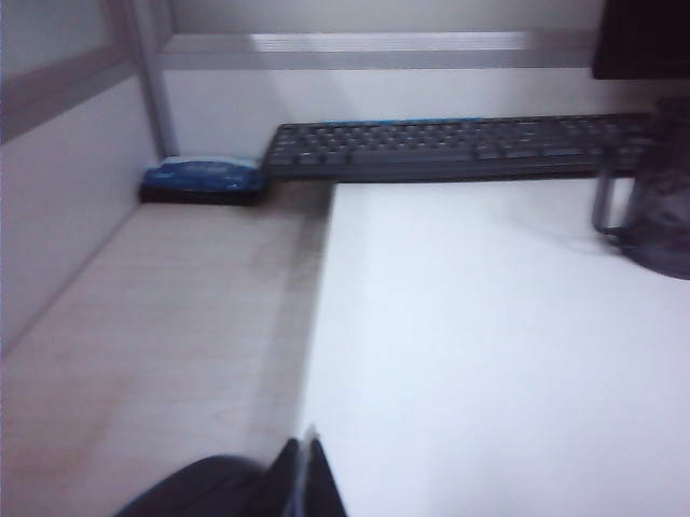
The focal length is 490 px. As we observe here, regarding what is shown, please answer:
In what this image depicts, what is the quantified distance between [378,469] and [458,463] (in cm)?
3.3

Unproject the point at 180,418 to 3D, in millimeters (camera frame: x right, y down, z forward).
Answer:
(-104, 95, 293)

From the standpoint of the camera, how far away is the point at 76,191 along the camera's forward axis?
42.1 cm

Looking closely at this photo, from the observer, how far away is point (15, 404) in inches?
11.96

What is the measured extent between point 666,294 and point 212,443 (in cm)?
28.6

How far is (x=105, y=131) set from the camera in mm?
462

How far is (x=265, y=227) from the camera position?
1.610ft

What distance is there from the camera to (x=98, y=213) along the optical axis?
45.5 cm

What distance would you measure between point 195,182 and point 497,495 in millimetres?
436

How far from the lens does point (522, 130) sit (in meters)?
0.497

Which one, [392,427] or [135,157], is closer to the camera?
[392,427]

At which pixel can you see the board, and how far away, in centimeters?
(485,344), 26.6 centimeters

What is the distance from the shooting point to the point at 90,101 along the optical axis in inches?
17.22

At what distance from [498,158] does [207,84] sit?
0.322 metres

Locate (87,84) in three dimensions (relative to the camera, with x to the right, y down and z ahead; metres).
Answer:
(-0.234, -0.154, 0.433)

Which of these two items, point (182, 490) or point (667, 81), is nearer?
point (182, 490)

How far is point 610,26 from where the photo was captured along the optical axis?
42.2 centimetres

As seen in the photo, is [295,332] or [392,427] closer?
[392,427]
